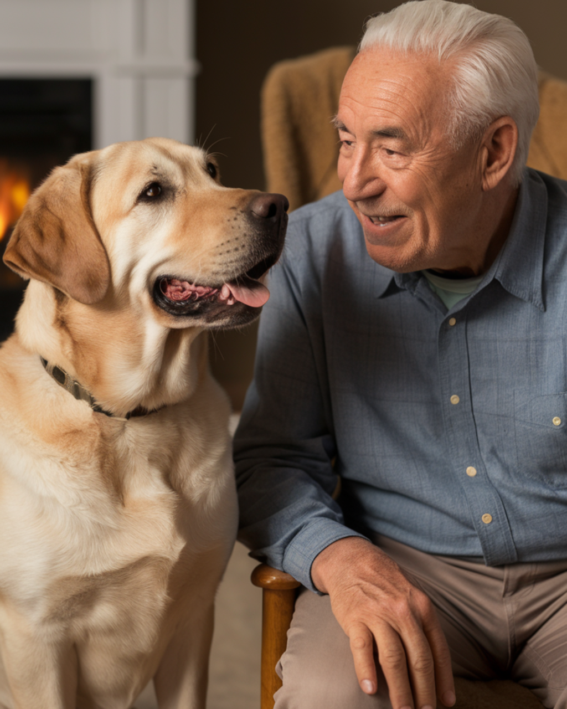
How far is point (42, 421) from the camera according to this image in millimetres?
1062

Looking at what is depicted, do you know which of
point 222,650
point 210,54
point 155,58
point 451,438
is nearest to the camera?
point 451,438

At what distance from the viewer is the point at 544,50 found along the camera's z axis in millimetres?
3676

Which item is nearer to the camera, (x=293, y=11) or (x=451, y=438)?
(x=451, y=438)

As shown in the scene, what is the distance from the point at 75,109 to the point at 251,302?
7.57 feet

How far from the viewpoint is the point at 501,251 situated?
1260 mm

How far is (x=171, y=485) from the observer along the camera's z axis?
1125mm

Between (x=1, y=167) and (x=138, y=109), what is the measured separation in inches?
25.7

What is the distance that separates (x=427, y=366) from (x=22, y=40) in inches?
97.1

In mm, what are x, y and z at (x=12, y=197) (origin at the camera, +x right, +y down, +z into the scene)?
(-1186, -687, 3098)

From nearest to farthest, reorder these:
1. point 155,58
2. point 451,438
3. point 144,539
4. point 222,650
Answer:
1. point 144,539
2. point 451,438
3. point 222,650
4. point 155,58

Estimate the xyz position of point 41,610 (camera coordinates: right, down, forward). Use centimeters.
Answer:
(-35, 37, 102)

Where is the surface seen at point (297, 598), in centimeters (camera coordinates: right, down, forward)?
(2, 42, 121)

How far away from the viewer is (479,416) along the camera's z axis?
1259 millimetres

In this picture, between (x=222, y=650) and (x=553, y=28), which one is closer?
(x=222, y=650)

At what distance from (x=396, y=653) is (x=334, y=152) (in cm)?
153

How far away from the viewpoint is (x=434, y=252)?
1225 mm

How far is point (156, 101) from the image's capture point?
3.01 metres

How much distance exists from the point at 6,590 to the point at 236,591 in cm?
137

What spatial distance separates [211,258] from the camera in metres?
1.11

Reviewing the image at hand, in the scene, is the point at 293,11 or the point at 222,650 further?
the point at 293,11

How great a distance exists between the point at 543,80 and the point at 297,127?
2.37 feet

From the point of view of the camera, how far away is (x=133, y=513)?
1064 mm
